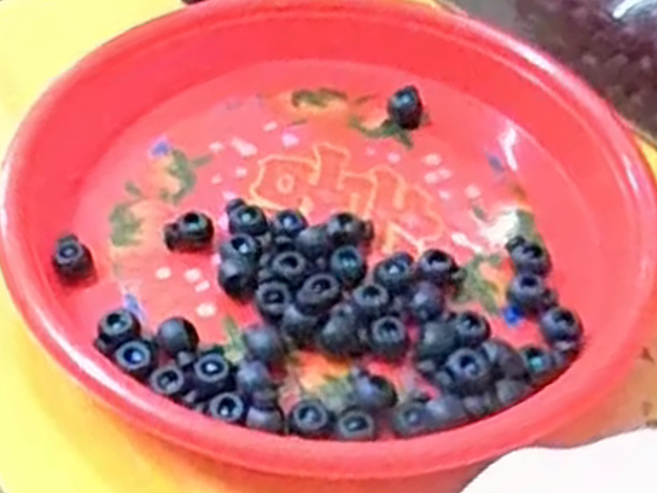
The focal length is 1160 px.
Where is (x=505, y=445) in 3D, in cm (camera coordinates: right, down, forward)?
(5.8, 6.5, 38.4)

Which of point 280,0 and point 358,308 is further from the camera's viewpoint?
point 280,0

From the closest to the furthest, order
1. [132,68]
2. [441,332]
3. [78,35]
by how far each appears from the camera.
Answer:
[441,332]
[132,68]
[78,35]

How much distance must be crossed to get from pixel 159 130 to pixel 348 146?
85 mm

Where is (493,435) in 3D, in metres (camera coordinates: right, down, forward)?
(0.054, 0.062, 0.384)

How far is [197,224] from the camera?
460 mm

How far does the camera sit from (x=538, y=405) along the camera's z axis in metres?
0.395

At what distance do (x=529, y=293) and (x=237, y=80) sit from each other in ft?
0.574

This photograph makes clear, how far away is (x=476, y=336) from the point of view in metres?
0.430

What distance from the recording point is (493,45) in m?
0.526

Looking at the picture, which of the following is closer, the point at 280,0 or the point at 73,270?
the point at 73,270

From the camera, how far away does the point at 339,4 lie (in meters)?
0.538

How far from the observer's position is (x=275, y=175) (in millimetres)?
495

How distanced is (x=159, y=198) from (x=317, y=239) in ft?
0.248

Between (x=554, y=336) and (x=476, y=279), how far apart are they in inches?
1.58

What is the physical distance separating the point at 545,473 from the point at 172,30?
0.263 m

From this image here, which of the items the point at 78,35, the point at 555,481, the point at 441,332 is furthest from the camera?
the point at 78,35

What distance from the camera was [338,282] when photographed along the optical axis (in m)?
0.440

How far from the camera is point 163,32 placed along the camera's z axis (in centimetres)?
52.0

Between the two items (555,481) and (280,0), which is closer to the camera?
(555,481)

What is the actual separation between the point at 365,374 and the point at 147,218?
0.394 ft

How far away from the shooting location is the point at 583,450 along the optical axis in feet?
1.269

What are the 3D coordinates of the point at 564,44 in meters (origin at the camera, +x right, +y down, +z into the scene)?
(0.109, -0.093, 0.539)
